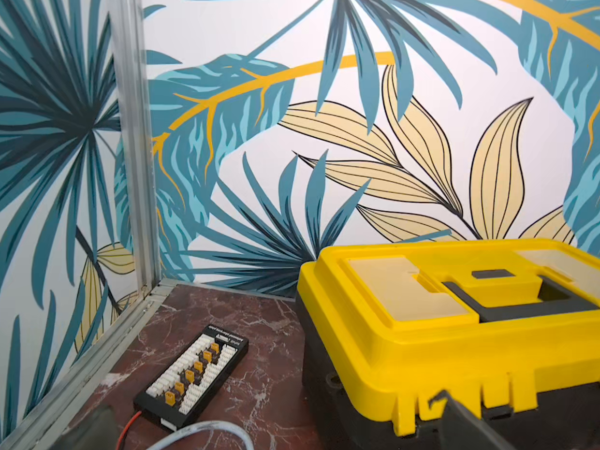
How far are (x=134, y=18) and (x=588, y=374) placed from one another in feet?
2.11

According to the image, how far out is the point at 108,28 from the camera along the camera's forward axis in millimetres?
445

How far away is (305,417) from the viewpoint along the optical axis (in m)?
0.37

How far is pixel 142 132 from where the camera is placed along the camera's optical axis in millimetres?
516

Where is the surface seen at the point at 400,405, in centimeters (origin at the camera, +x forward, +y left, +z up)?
(22.0, -6.5, -11.3)

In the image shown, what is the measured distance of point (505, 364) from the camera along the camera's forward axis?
0.829ft

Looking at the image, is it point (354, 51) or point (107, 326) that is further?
point (107, 326)

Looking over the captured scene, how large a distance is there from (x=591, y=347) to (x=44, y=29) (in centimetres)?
60.4

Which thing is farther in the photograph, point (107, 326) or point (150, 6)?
point (107, 326)

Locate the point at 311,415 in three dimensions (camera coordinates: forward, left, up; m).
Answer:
(0.372, -0.011, -0.205)

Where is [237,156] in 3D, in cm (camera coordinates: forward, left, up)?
(53.4, 10.6, 10.5)

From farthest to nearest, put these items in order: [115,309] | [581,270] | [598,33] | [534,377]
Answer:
[115,309] > [598,33] > [581,270] > [534,377]

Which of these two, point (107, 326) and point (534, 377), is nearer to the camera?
point (534, 377)

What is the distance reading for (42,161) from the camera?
0.36 meters

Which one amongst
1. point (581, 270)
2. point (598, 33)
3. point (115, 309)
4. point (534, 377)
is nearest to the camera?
point (534, 377)

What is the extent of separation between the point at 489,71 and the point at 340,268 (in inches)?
14.40

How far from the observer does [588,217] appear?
1.739 ft

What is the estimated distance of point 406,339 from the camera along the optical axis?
0.23m

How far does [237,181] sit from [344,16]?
0.28 meters

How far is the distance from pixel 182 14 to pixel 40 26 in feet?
0.63

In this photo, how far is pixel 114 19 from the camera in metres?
0.45

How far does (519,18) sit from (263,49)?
343 mm

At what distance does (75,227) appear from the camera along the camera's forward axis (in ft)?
1.39
